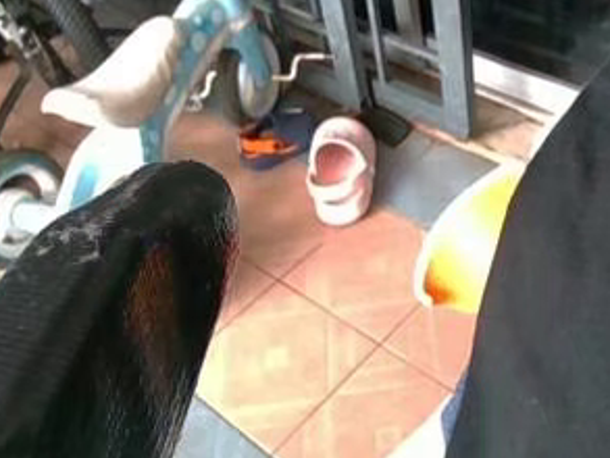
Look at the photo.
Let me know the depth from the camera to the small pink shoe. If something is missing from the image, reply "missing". 119.8 cm
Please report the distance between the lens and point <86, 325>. 6.9 cm
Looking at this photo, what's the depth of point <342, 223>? 118.8 cm
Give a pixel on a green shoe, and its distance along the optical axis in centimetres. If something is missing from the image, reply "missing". missing
